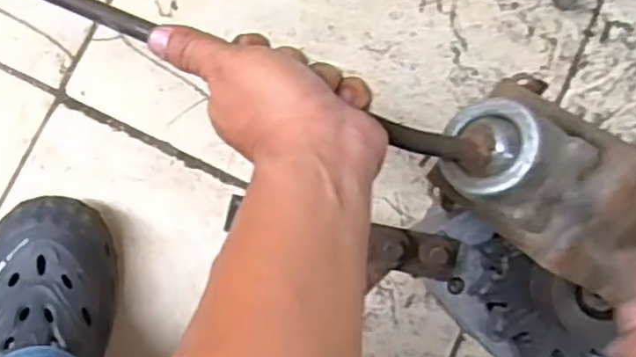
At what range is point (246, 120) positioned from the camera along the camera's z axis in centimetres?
33.8

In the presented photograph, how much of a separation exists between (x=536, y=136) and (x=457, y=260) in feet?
0.458

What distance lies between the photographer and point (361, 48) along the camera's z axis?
0.646m

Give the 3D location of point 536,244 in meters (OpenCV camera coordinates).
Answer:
(0.120, 0.038, 0.447)

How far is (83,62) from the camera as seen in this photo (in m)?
0.594

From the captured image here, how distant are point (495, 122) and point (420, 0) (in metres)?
0.277

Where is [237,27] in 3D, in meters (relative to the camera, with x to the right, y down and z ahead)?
(-0.075, -0.138, 0.630)

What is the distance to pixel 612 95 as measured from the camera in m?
0.682

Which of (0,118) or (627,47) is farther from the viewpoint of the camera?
(627,47)

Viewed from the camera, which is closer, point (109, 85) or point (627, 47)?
point (109, 85)

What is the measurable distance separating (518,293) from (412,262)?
0.070 metres

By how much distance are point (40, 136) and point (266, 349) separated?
41.3cm

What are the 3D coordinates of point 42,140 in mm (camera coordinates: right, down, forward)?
(-244, -34, 583)

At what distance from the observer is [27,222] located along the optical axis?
1.703 ft

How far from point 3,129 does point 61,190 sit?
3.01 inches

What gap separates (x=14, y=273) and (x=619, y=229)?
1.334 ft

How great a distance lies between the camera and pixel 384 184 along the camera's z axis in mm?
643

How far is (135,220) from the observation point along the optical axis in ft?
1.930

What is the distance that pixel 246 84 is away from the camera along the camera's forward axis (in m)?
0.338

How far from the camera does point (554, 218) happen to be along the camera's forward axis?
44.4 cm
